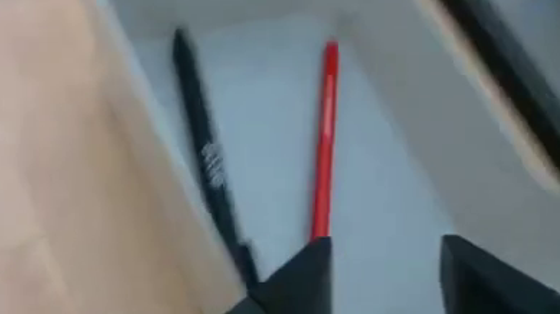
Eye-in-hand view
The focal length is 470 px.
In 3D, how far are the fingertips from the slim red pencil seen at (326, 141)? Roughly 11.2 cm.
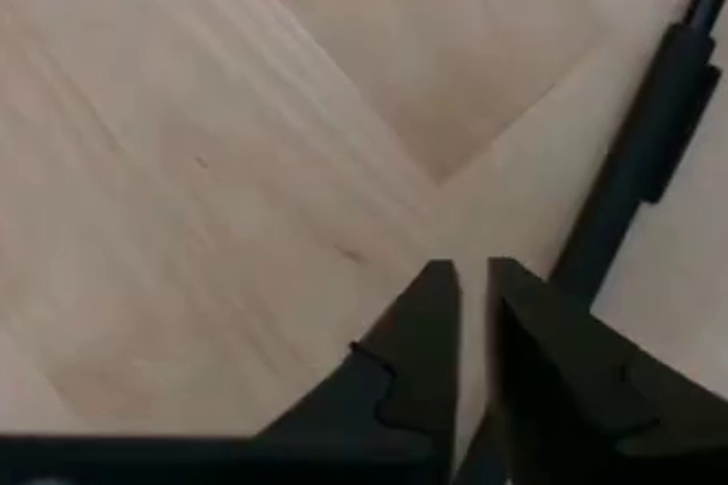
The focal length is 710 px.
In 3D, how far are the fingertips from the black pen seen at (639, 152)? Roughly 5.4 cm.
